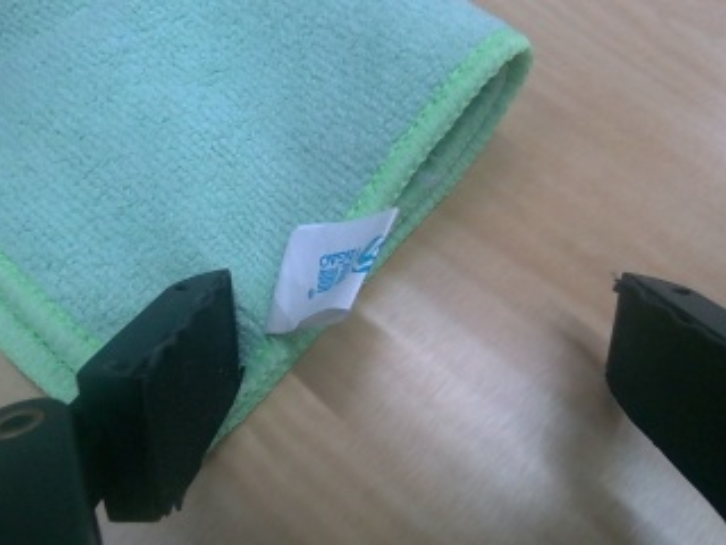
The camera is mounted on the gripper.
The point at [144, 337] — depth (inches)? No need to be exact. I'd say 3 inches.
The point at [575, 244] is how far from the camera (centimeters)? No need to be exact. Looks like 12 centimeters.
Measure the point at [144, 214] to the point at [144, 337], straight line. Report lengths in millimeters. 40 millimeters
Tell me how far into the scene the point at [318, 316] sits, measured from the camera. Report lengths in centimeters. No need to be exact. I'd say 9 centimeters.
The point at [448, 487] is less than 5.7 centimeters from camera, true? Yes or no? no
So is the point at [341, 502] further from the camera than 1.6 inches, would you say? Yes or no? yes
